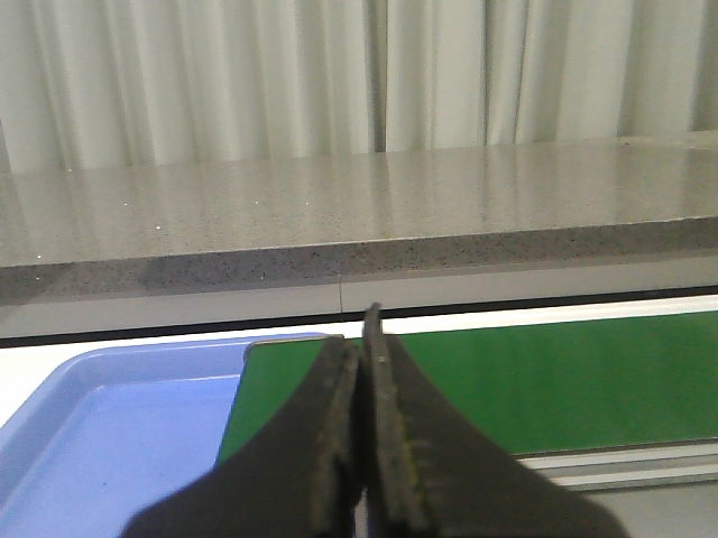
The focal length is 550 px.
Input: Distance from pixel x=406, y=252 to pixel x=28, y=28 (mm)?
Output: 963 mm or so.
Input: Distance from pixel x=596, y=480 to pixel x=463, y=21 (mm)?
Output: 1009 mm or so.
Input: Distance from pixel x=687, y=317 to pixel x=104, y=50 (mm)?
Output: 1131 mm or so.
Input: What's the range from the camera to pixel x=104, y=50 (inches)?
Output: It's 44.4 in away.
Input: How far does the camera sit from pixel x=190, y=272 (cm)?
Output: Roughly 59.9 cm.
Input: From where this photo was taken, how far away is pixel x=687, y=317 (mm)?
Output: Roughly 442 mm from the viewpoint.
